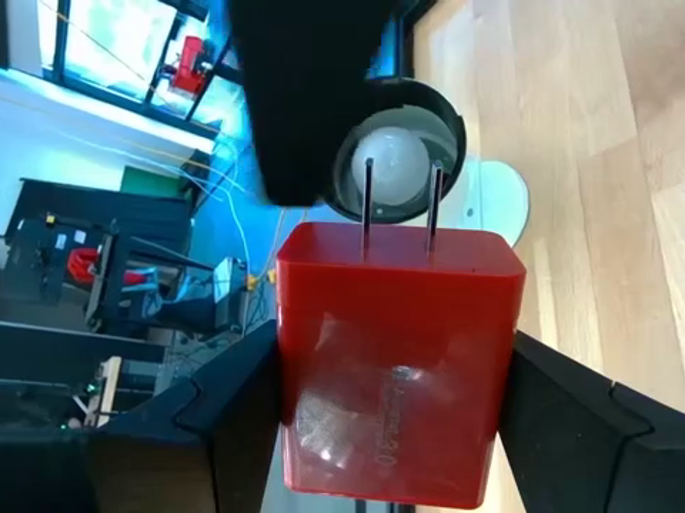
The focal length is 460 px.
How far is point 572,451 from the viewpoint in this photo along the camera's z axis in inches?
2.74

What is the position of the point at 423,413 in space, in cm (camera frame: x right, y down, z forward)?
(1.6, 3.1, 9.2)

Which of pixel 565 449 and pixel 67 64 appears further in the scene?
pixel 67 64

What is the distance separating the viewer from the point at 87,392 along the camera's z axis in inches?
127.29

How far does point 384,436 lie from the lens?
9.5 cm

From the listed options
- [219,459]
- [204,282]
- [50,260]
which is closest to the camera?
[219,459]

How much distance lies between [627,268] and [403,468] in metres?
0.291

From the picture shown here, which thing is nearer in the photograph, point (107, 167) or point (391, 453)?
point (391, 453)

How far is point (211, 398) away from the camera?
0.068 meters

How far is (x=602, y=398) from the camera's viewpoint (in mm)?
68

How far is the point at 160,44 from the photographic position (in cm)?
390.3

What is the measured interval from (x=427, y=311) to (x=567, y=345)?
0.304m

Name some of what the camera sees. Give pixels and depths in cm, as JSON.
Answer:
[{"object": "red blocky plug adapter", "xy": [393, 362], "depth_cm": 8.9}]

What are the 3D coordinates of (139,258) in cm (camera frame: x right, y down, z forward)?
(-152.7, 1.6, 344.9)

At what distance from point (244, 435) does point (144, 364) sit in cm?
345.7

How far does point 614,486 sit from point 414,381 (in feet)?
0.122

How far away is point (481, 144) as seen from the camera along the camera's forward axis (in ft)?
1.540

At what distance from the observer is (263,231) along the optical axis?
332.4cm
